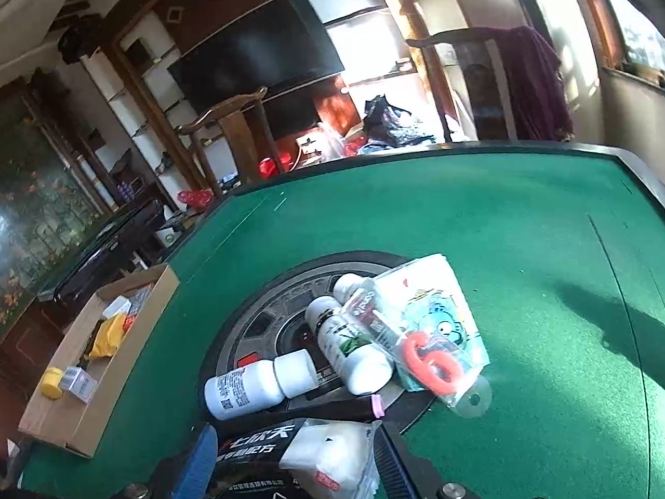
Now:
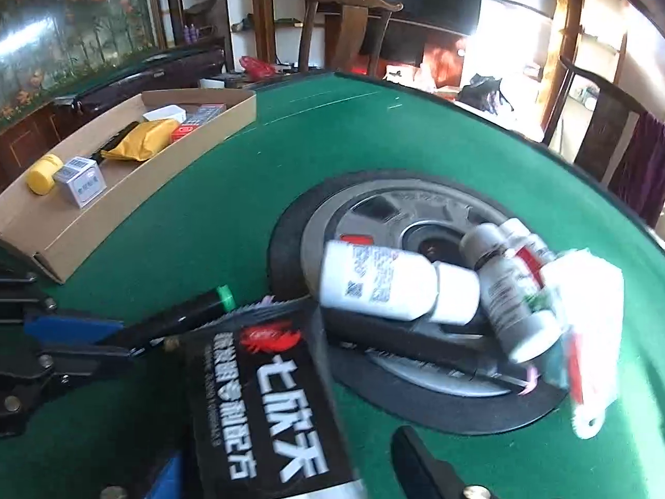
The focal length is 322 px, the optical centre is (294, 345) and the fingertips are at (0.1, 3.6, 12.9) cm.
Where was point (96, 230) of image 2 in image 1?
[100, 416]
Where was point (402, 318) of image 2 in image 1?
[270, 405]
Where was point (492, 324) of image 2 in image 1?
[338, 375]
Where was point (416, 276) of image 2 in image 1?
[260, 377]
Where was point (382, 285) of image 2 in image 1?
[239, 394]
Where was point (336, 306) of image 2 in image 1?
[225, 418]
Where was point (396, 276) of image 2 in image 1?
[244, 385]
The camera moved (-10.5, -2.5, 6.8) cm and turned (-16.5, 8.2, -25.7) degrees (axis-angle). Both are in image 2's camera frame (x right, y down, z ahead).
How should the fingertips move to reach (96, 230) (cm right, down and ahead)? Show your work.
Same point in image 1: (100, 416)
Lens distortion: too large to triangulate
Depth: about 20.4 cm
Right of the camera: about -15.5 cm
Down from the camera: about -9.0 cm
Offset = (right, down, depth) - fingertips = (-15.5, -9.0, 20.4) - (0.1, 3.6, 12.9) = (-15.6, -12.6, 7.5) cm
Between the fingers? no
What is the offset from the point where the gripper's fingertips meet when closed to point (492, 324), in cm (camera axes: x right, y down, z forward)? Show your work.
Same point in image 1: (338, 375)
Lens distortion: too large to triangulate
Depth: about 14.7 cm
Right of the camera: about 10.5 cm
Down from the camera: about -1.1 cm
Offset = (right, down, depth) - fingertips = (10.5, -1.1, 14.7) - (0.1, 3.6, 12.9) = (10.4, -4.7, 1.8) cm
Between the fingers? no
